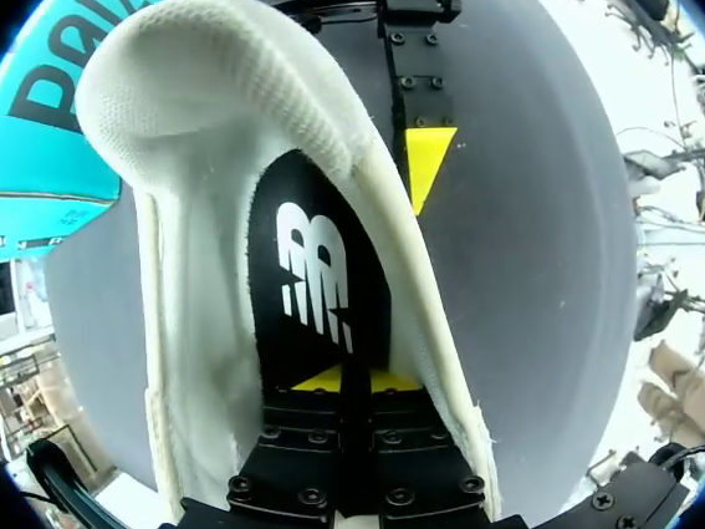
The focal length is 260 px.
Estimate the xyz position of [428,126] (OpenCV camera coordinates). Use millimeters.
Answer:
(27, -49, 82)

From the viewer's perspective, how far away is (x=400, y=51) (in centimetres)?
7.4

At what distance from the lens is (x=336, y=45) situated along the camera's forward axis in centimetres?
12.2

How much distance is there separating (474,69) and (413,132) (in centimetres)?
9.7

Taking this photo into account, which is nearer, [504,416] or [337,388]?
[337,388]

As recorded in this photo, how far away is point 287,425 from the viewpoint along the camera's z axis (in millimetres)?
67

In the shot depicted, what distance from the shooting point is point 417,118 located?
0.264 feet

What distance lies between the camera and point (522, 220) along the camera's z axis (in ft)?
0.400

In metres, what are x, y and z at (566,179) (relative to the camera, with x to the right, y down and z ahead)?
(0.132, -0.052, 0.116)

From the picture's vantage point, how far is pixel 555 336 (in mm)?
125

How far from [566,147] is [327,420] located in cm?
19.5

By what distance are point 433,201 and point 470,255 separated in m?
0.034

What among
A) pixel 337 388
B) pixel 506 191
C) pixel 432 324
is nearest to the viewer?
pixel 432 324

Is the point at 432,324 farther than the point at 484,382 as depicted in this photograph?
No

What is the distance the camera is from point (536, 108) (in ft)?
0.374

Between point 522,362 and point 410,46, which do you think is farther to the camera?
point 522,362

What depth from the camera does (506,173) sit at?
0.121m

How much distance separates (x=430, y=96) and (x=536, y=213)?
0.093 meters

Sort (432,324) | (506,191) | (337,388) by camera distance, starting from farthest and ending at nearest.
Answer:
(506,191)
(337,388)
(432,324)

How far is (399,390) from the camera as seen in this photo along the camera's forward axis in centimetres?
8.6

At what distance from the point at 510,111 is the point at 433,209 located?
8.4 cm

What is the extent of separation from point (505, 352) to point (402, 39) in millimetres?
165

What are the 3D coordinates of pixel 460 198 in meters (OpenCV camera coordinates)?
(0.056, -0.034, 0.125)
